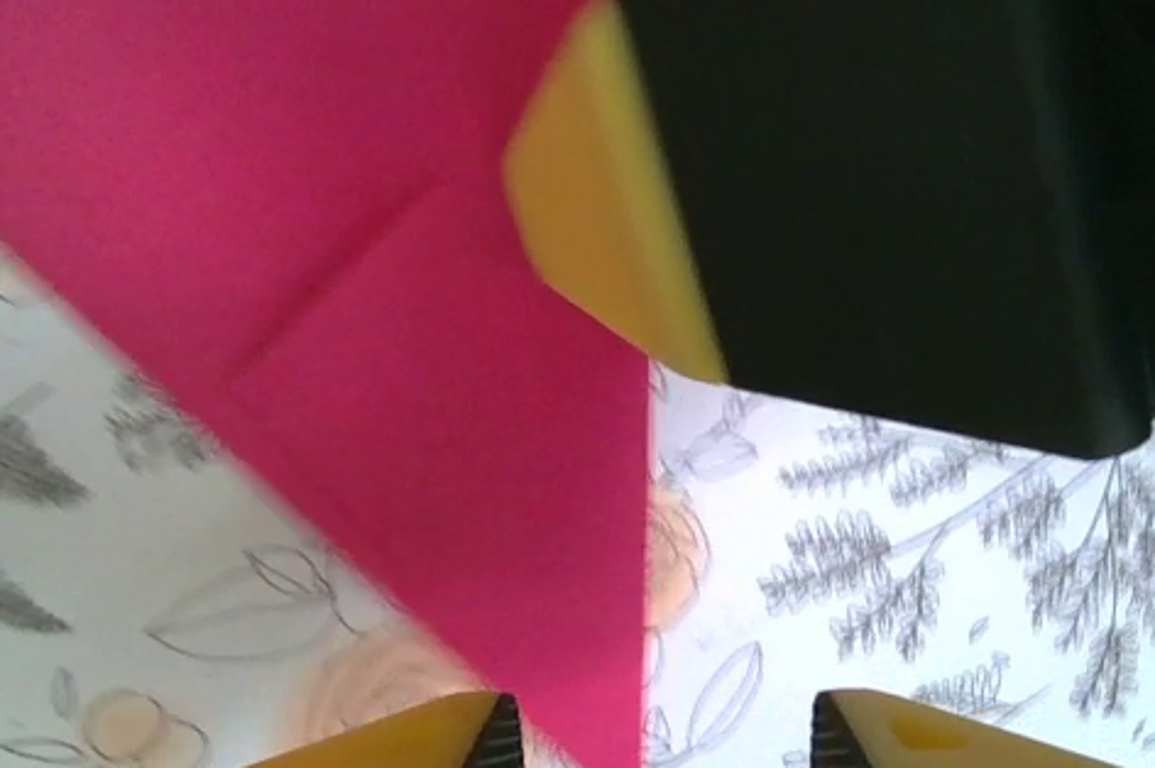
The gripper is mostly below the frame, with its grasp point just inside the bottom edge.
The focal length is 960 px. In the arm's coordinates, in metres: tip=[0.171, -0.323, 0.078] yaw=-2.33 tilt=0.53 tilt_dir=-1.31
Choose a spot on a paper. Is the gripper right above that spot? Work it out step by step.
Paper: at (214, 50)
Where the gripper would land: (551, 595)
Gap right in the image ≈ -0.048 m
Gap up in the image ≈ 0.084 m
Image right, in the arm's axes = (cos(yaw), sin(yaw)) = (cos(-2.33), sin(-2.33)) = (-0.688, -0.725)
Image up, in the arm's axes = (-sin(yaw), cos(yaw)) = (0.725, -0.688)
Move = gap right × image right + gap up × image up = -0.048 × (-0.688, -0.725) + 0.084 × (0.725, -0.688) = (0.094, -0.023) m
Goal = tip + move = (0.171, -0.323) + (0.094, -0.023) = (0.265, -0.346) m
Length of the move = √(0.094² + (-0.023)²) = 0.097 m
Lined up (within 0.02 m)? 0.097 ≥ 0.02, so no
